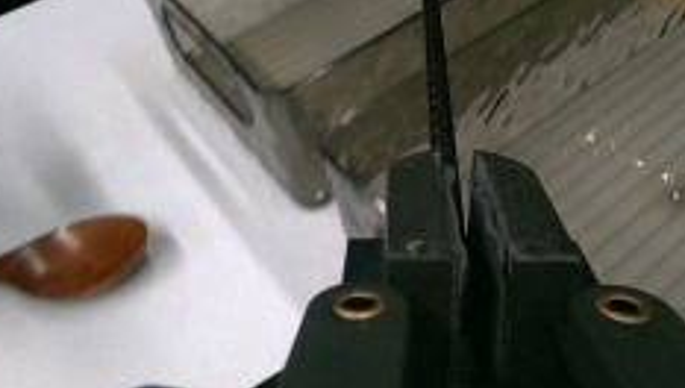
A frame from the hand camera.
Q1. What's the range from the camera to the point at (371, 195)? Report lengths in cm.
A1. 21 cm

Q2. between the point at (363, 133) and the point at (633, 151) which is further from camera
A2. the point at (633, 151)

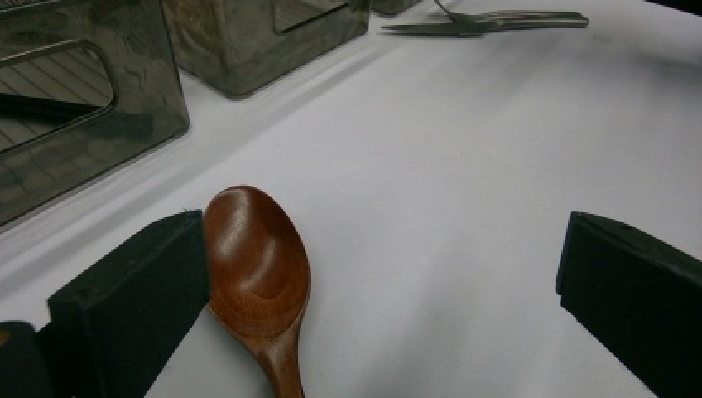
Q3. What's the range from the camera to the point at (532, 281)? Report lengths in cm.
A3. 16 cm

Q4. between the point at (646, 276) and the point at (139, 223) which is further from camera
A4. the point at (139, 223)

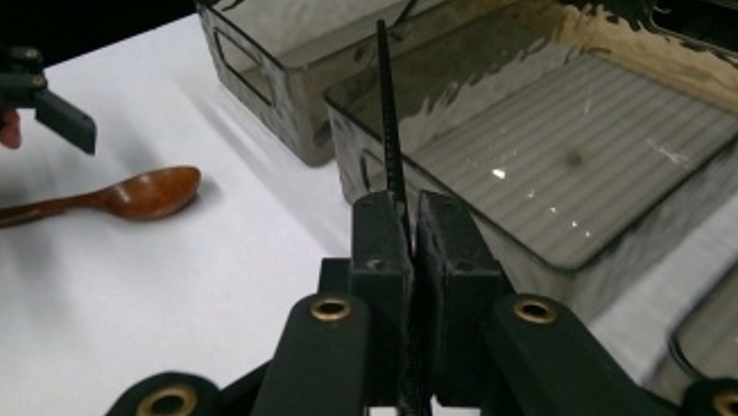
Q5. What's the range from the camera to the point at (668, 272)? Report lengths in cm.
A5. 25 cm

